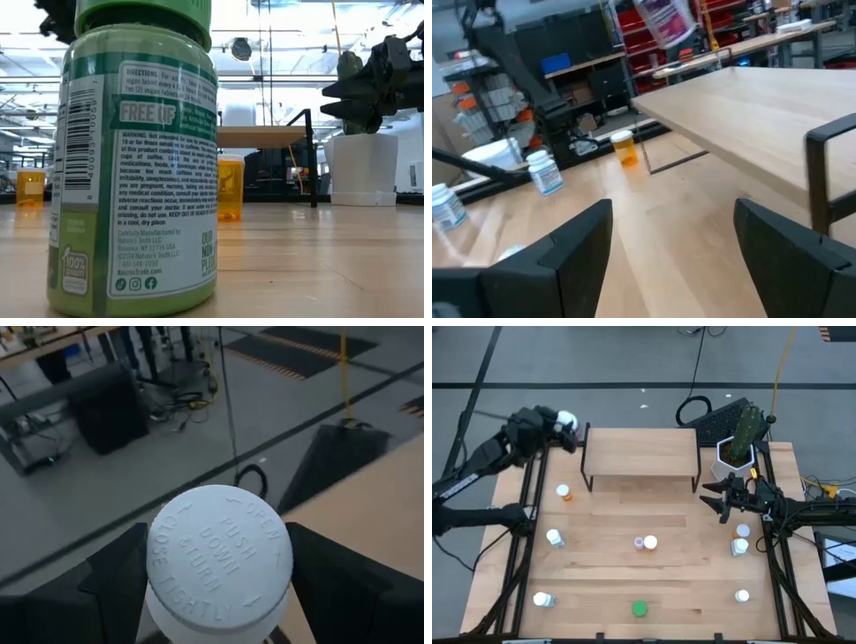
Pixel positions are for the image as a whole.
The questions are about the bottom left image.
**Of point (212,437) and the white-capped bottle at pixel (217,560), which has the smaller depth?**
The white-capped bottle at pixel (217,560).

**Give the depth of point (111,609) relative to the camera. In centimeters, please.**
6.5 centimeters.

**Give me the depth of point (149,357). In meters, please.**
2.872 meters.

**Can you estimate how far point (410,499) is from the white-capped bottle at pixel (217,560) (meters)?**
0.323 meters.

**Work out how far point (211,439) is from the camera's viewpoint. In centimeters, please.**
218.2 centimeters.

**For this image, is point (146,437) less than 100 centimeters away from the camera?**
Nope.

